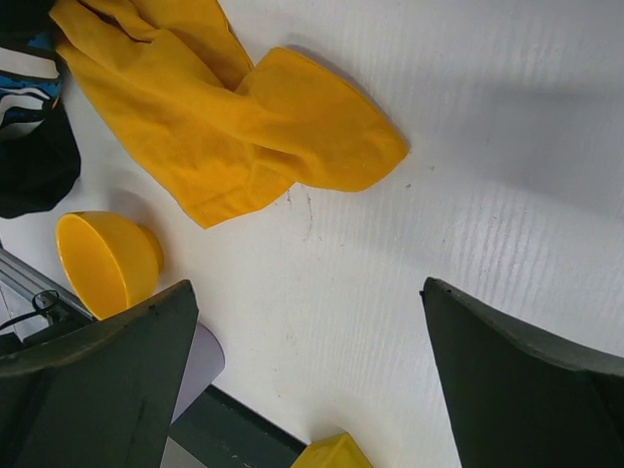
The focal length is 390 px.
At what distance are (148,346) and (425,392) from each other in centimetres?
21.4

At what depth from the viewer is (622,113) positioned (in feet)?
0.52

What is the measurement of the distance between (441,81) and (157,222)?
0.28 m

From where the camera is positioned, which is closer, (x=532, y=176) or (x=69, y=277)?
(x=532, y=176)

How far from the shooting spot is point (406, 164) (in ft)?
0.70

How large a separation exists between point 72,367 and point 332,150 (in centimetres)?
16.5

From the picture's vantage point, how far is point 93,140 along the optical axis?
1.248 ft

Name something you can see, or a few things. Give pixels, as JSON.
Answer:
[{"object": "cloth", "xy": [233, 136]}]

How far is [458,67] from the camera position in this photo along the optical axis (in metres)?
0.18

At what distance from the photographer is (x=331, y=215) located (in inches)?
10.03

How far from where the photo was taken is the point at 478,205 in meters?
0.20

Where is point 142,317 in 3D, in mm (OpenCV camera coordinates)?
(-45, 22, 104)

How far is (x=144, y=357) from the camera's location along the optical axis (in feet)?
0.34

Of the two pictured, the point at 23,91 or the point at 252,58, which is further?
the point at 23,91

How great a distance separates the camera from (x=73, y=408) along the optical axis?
0.07 metres

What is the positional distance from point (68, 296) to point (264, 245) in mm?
417

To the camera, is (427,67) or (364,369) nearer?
(427,67)

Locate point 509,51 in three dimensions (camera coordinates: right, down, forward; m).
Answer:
(0.087, -0.080, 0.171)
